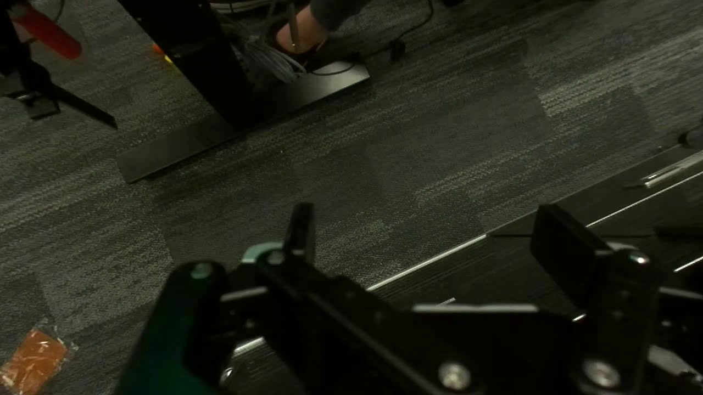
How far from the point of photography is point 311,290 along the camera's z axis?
0.093 metres

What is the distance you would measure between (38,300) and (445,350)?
1250mm

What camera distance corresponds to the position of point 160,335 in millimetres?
84

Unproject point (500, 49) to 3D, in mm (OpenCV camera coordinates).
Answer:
(411, -420, 1128)

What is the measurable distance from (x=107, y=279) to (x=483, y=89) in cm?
110.5

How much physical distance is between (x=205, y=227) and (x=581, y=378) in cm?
105.9

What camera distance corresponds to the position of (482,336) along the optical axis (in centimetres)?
8.7

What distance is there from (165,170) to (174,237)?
175 mm

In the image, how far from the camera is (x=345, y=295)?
0.298ft

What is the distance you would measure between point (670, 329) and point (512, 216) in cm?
101.5

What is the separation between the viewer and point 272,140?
1.069 metres

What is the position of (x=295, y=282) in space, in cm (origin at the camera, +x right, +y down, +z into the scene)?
(-1.4, 2.1, 10.0)

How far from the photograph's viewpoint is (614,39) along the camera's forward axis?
1153mm

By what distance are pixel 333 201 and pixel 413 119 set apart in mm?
310

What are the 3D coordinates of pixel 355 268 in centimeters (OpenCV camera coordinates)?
(0.6, 18.0, 103.9)

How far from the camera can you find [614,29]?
1156mm

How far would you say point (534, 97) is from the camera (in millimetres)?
1117

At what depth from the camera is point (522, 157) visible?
1094 mm
